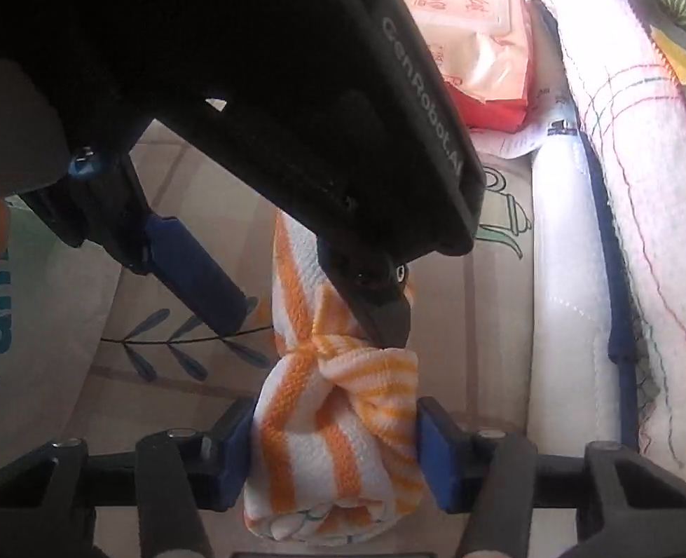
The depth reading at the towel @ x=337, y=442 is 12.3 centimetres.
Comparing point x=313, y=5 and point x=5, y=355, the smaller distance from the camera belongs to point x=313, y=5.
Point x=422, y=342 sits 20.2 centimetres from the camera.
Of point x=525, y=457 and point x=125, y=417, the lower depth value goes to point x=525, y=457.
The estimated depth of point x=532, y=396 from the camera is 18.7 centimetres.
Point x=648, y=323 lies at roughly 16.1 centimetres from the camera.
